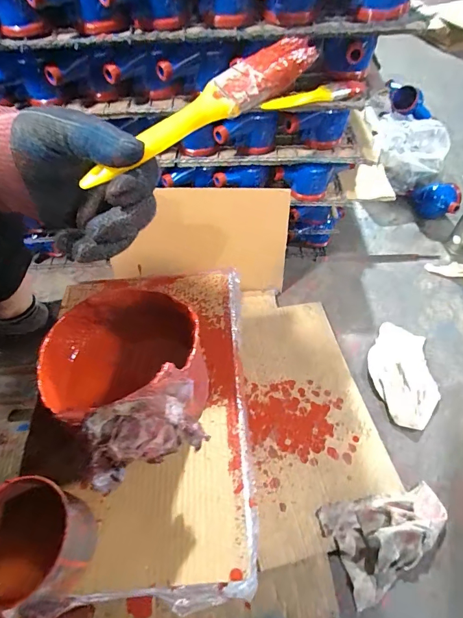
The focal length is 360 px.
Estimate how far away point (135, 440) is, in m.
0.298
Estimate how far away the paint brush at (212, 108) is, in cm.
24.9
